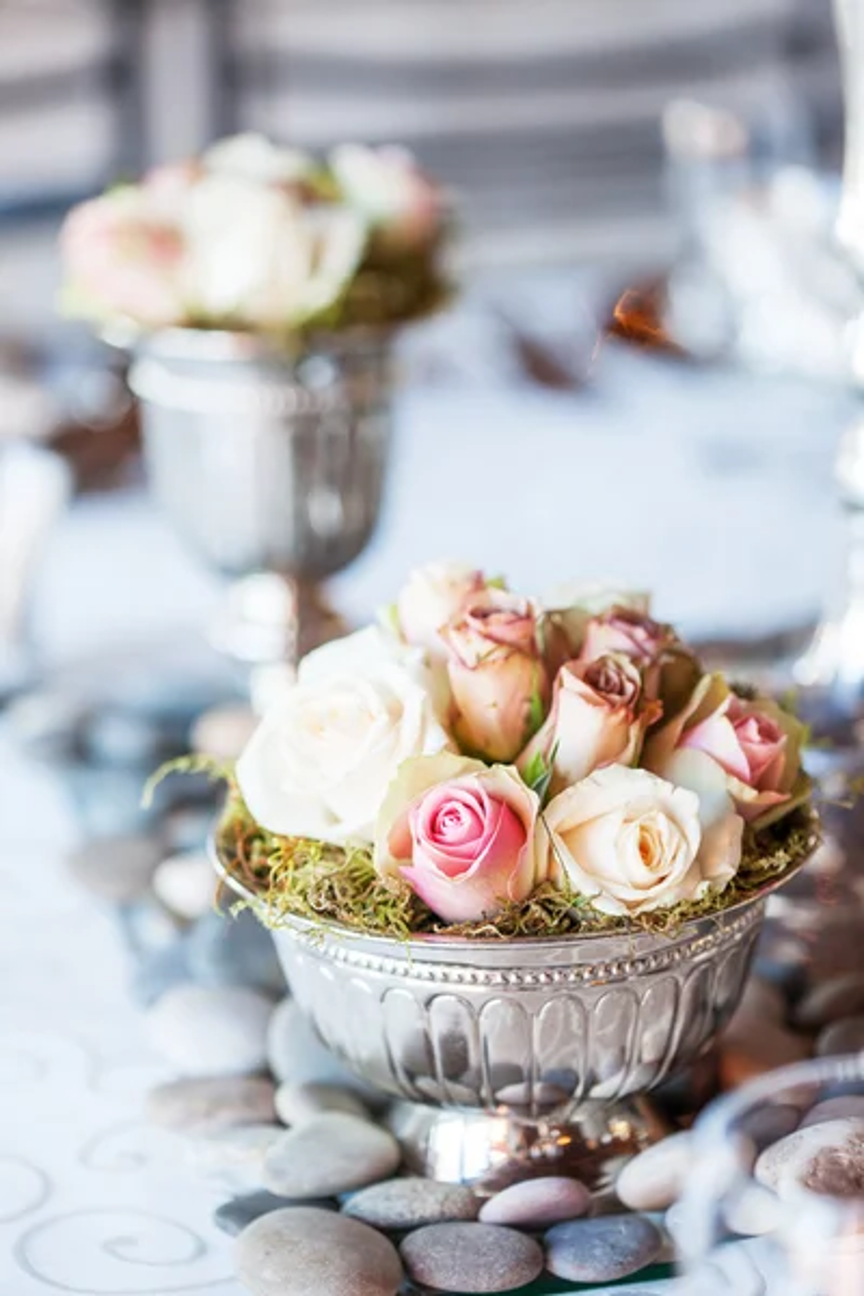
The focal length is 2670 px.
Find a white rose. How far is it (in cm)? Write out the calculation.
Pixel: (340, 739)
Opposite edges: (268, 830), (411, 651)
Span in the image = √((411 - 268)² + (830 - 651)²) = 229 px
Real span ≈ 6.4 cm
Depth = focal length · real span / span in the image = 2670 · 6.4 / 229 = 74.6 cm
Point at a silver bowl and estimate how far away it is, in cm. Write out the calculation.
Pixel: (519, 1033)
Opposite edges: (320, 1033), (726, 1020)
Span in the image = √((726 - 320)² + (1033 - 1020)²) = 406 px
Real span ≈ 11.7 cm
Depth = focal length · real span / span in the image = 2670 · 11.7 / 406 = 76.9 cm
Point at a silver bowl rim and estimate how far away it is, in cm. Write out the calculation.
Pixel: (497, 945)
Opposite edges: (225, 884), (813, 854)
Span in the image = √((813 - 225)² + (884 - 854)²) = 589 px
Real span ≈ 16.3 cm
Depth = focal length · real span / span in the image = 2670 · 16.3 / 589 = 73.9 cm
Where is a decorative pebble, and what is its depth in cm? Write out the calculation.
Pixel: (471, 1258)
Opposite edges: (400, 1251), (541, 1262)
Span in the image = √((541 - 400)² + (1262 - 1251)²) = 141 px
Real span ≈ 3.9 cm
Depth = focal length · real span / span in the image = 2670 · 3.9 / 141 = 73.9 cm
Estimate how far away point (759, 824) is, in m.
0.768
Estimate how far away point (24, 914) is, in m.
0.959
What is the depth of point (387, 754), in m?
0.740
